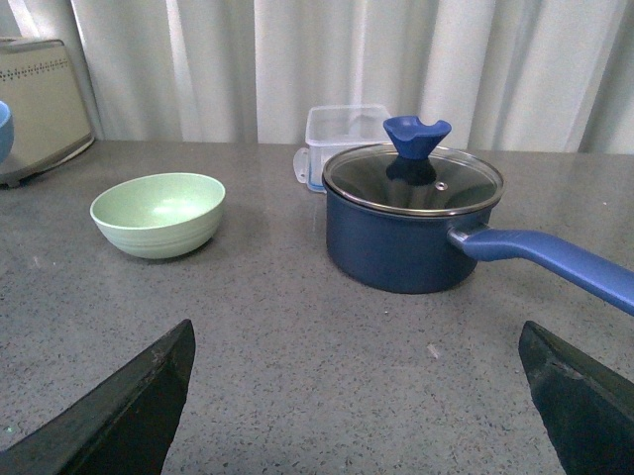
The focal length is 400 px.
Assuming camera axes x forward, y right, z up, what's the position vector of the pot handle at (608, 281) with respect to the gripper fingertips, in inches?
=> (5.1, 6.4, 0.0)
